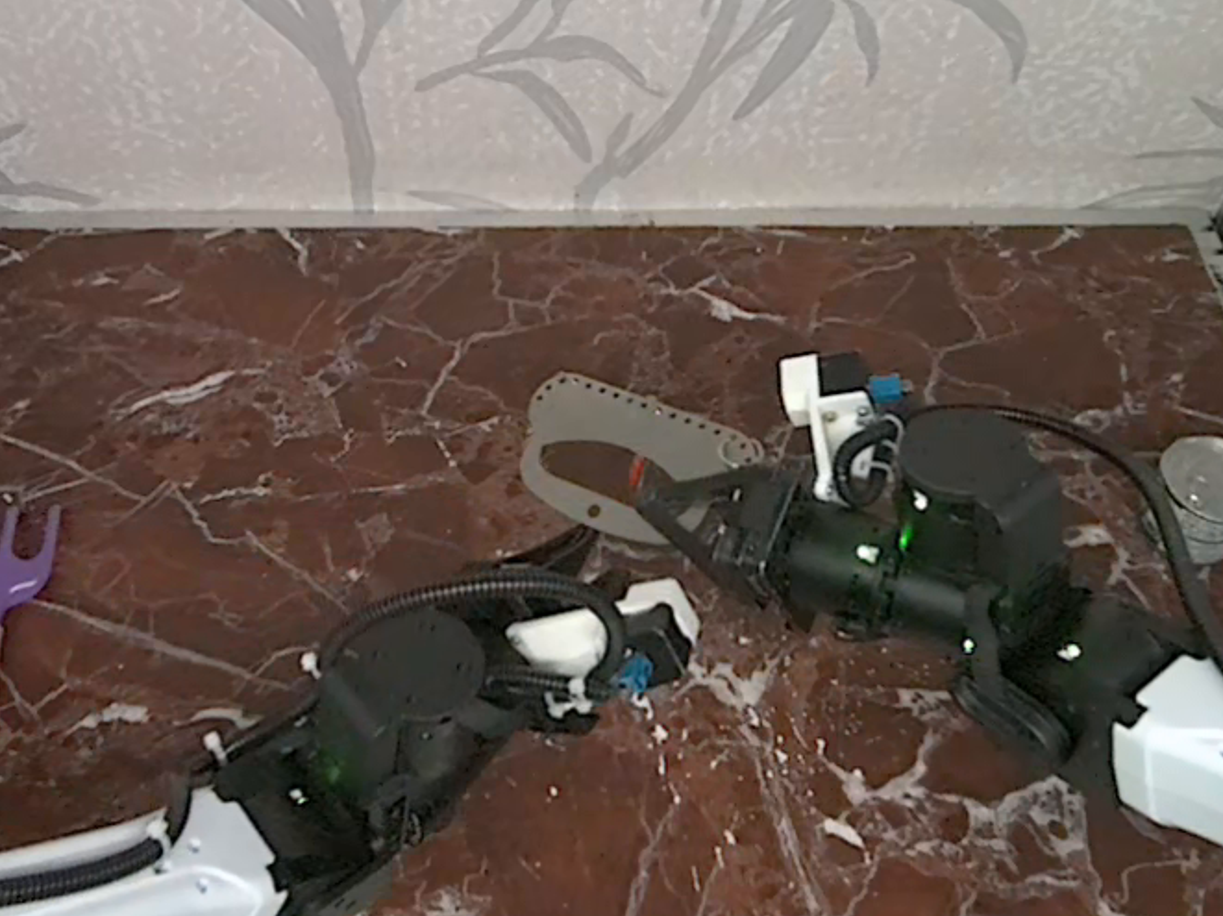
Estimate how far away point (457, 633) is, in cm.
62.3
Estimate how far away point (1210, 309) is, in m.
1.189
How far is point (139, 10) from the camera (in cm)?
110.3
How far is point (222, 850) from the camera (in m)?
0.581
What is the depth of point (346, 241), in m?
1.231
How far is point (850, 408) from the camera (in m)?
0.740
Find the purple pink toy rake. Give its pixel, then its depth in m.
(10, 576), 0.994 m
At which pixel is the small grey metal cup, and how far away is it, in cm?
(1212, 480), 99.2 cm
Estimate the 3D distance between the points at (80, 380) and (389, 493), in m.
0.284
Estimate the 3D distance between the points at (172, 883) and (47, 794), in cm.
40.3
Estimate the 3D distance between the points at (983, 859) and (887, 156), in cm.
62.0
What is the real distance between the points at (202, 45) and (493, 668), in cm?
65.9
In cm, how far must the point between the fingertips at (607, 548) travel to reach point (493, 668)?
12.5
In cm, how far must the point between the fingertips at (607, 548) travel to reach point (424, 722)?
22.0
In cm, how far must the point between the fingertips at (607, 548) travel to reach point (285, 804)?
24.4
